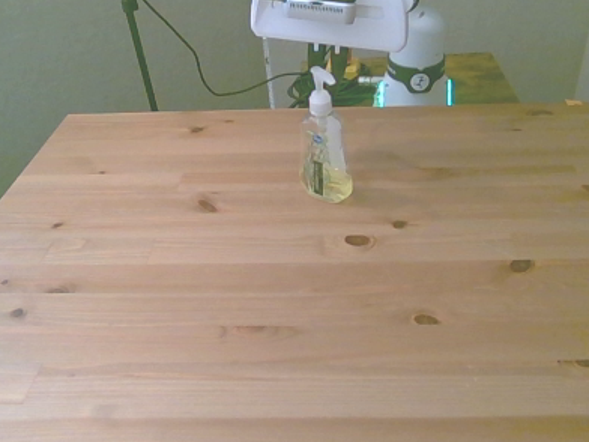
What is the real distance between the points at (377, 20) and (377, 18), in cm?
0.2
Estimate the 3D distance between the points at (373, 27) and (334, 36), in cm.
5.1
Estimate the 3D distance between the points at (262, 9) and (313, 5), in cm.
6.6
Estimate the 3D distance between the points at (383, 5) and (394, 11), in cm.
1.4
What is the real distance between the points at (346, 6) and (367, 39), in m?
0.05
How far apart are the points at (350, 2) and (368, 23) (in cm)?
3.3
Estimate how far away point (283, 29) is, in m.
0.75
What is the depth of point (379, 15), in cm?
71.3
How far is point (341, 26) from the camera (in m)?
0.73
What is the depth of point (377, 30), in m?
0.72
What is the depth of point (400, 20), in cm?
70.7
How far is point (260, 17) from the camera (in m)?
0.75
